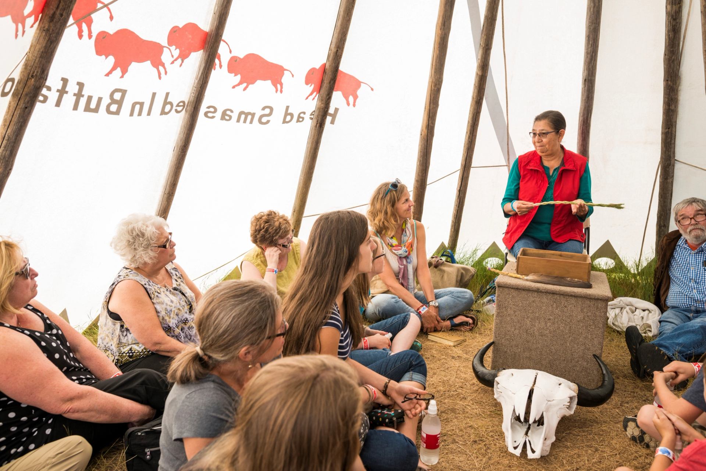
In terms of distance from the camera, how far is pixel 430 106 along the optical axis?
4.75 meters

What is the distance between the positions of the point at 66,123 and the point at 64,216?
1.80ft

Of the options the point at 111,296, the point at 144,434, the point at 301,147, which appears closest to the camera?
the point at 144,434

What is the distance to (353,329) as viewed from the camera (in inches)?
92.1

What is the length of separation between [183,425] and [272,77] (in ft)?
10.5

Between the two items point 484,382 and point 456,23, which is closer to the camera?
point 484,382

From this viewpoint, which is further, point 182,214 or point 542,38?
point 542,38

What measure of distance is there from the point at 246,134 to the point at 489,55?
222cm

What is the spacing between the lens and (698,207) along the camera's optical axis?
331 cm

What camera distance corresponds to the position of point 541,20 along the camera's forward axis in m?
4.78

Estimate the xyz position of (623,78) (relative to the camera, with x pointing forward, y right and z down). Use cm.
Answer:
(469, 232, -134)

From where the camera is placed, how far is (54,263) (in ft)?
10.7

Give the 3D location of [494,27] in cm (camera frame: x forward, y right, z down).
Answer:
(466, 120, -177)

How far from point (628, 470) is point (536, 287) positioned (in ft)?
3.73

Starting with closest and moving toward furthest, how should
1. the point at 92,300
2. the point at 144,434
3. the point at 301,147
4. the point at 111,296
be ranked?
the point at 144,434, the point at 111,296, the point at 92,300, the point at 301,147

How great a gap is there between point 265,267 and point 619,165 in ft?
11.2

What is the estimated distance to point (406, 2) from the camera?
4656mm

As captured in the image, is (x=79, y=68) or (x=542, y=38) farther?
(x=542, y=38)

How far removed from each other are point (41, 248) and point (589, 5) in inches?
175

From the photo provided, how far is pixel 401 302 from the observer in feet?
12.3

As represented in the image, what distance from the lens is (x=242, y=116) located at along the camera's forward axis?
160 inches

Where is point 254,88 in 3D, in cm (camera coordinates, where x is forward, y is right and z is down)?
(405, -73, -109)

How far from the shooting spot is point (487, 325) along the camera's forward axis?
4051mm
